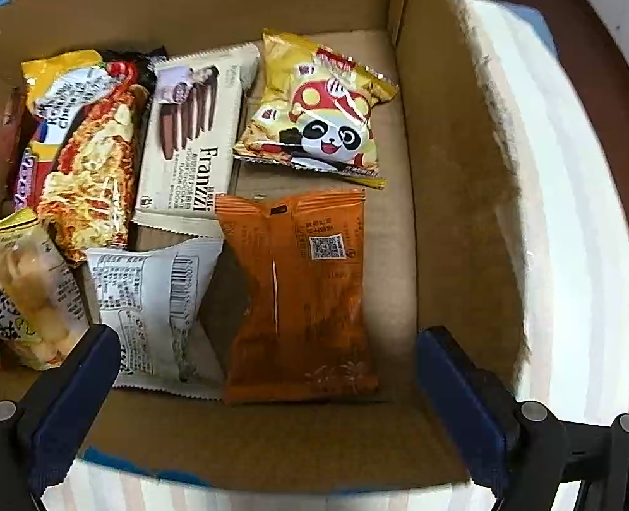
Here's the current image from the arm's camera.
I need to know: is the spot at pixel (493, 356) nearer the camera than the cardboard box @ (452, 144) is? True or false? true
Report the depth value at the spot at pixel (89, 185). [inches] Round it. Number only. 8
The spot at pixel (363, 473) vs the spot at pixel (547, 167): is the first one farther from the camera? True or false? false
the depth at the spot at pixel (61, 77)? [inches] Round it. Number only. 9
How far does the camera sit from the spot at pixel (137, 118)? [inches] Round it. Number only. 8
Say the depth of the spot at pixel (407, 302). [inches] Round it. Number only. 8
